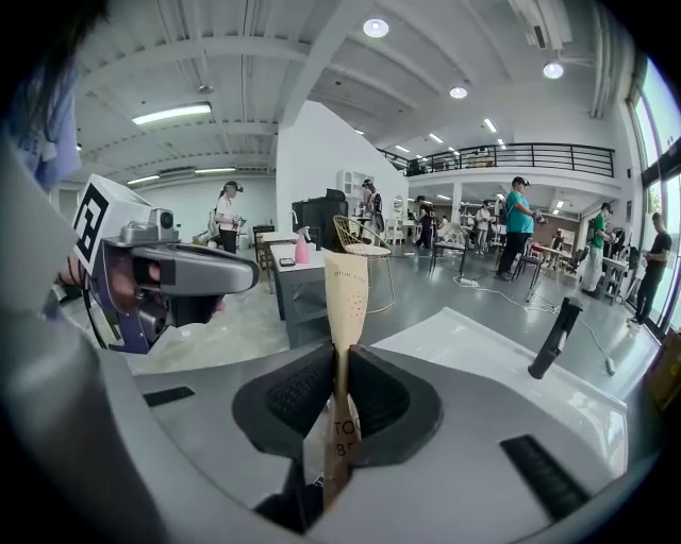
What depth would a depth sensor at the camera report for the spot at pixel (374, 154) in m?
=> I'd estimate 3.9 m.
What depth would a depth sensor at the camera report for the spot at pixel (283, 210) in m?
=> I'd estimate 2.6 m.
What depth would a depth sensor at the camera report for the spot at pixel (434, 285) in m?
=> I'd estimate 1.8 m.
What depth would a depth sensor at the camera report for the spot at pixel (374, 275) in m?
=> I'd estimate 2.1 m.
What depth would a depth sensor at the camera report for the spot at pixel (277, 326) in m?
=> I'd estimate 1.5 m.
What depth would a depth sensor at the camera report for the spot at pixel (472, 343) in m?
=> I'd estimate 0.3 m.
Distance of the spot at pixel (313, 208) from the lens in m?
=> That's 2.4 m.
